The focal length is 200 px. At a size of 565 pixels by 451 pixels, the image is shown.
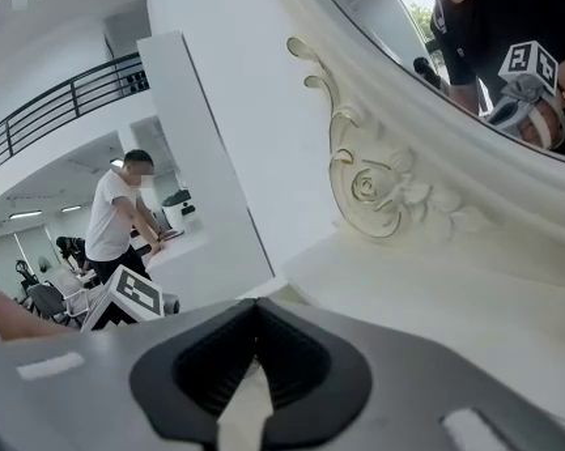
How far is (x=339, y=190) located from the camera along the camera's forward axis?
0.303m

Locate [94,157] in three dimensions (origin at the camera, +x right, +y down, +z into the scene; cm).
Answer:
(-340.8, -116.9, 252.6)

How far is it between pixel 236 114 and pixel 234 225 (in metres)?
0.569

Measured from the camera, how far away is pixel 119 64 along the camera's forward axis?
1.942m

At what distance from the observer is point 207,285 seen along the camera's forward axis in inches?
39.59

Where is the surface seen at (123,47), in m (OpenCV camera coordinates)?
(-2.854, -3.237, 2.052)

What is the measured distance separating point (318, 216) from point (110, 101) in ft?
12.157

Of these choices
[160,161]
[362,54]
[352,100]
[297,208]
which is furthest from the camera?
[160,161]

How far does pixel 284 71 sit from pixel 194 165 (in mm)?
714

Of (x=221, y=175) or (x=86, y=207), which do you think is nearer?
(x=221, y=175)

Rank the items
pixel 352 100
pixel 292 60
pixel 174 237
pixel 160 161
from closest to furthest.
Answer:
pixel 352 100, pixel 292 60, pixel 174 237, pixel 160 161

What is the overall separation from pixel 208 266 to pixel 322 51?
101.0 cm

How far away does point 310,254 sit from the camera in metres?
0.337

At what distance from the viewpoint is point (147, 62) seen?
25.82 inches

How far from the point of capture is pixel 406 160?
7.53 inches

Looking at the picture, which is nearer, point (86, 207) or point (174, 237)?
point (174, 237)

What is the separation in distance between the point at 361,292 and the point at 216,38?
2.476ft

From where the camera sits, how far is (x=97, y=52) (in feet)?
5.796

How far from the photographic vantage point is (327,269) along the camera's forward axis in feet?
0.926

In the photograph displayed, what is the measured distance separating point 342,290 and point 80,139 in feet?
12.095

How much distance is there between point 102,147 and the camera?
235.8 centimetres

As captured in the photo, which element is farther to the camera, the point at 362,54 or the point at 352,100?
the point at 352,100

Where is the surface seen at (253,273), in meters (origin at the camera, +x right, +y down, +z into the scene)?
(-0.164, 0.278, 1.114)
